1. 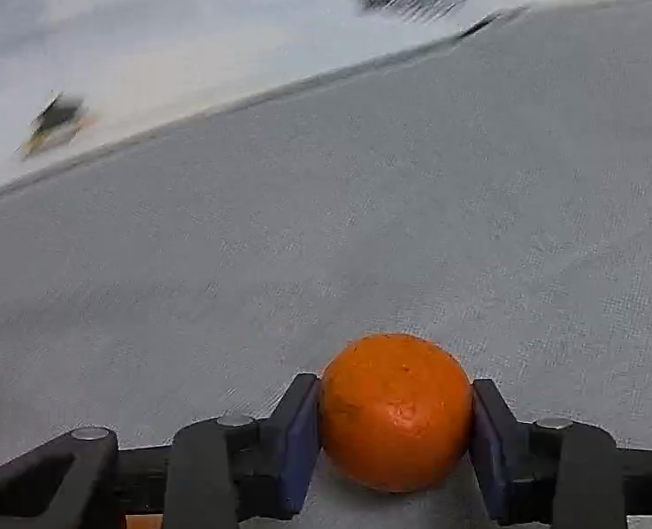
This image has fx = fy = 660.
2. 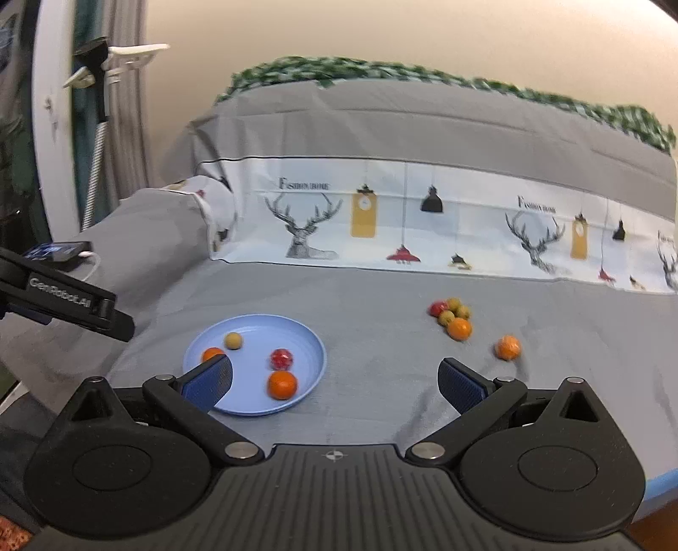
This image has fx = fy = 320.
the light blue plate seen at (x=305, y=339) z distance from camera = 46.7 centimeters
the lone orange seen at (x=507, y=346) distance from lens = 43.3 centimeters
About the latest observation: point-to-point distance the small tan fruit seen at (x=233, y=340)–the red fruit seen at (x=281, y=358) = 8.8 centimeters
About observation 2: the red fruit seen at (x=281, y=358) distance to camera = 41.3 centimeters
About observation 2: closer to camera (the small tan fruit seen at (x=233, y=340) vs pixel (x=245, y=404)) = pixel (x=245, y=404)
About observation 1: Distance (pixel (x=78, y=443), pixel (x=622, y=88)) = 29.3 centimeters
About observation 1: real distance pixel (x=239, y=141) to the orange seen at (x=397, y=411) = 21.7 centimeters
